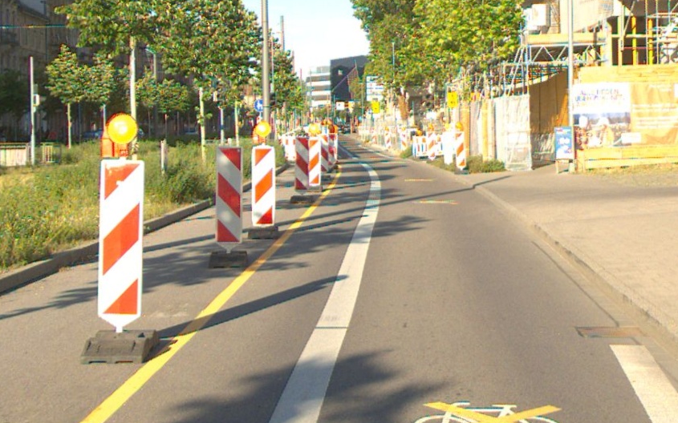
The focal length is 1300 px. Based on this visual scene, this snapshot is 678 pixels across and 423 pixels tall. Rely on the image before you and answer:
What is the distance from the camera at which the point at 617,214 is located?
20135 millimetres

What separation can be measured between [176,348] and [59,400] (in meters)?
1.82

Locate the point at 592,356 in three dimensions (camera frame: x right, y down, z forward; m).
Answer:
(1.77, 0.96, 8.98)

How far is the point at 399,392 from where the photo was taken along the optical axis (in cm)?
787

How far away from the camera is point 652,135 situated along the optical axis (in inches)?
1399

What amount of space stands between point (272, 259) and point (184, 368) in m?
6.74

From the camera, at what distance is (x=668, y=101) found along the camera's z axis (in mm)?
35450

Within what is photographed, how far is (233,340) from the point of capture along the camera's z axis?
9.67 metres

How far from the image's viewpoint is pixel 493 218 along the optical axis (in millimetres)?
21655

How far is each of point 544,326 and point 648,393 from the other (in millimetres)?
2609

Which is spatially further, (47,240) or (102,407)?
(47,240)

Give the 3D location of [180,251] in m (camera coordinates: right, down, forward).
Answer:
(-1.96, 0.47, 16.43)

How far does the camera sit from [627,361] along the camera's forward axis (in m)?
8.69

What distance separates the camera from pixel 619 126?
35.6m

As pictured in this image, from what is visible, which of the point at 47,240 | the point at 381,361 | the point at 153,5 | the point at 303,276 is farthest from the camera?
the point at 153,5

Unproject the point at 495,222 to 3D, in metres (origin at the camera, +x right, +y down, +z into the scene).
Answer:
(2.51, 0.18, 20.68)

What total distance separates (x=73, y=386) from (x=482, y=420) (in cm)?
279

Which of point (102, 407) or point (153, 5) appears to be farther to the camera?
point (153, 5)

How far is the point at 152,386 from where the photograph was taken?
26.6ft

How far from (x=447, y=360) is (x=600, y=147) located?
27809mm

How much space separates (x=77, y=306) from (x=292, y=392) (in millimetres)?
4218

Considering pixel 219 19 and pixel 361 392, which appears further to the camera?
pixel 219 19

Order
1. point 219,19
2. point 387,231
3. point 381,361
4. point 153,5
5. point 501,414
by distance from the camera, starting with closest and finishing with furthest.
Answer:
1. point 501,414
2. point 381,361
3. point 387,231
4. point 153,5
5. point 219,19
